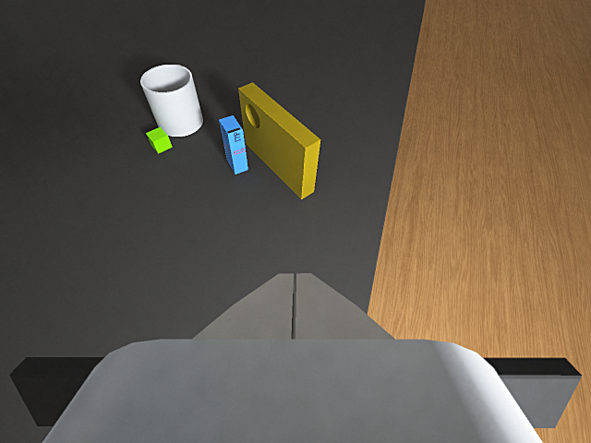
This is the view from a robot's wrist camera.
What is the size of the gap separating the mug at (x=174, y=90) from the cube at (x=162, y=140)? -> ~10mm.
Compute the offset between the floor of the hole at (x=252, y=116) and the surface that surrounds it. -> ~9mm.
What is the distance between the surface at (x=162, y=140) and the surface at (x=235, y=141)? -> ~151mm.
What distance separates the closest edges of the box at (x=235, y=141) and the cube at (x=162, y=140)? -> ~104mm.
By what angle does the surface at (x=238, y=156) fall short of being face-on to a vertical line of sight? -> ~90°.
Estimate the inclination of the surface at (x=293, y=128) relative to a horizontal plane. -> ~1°.
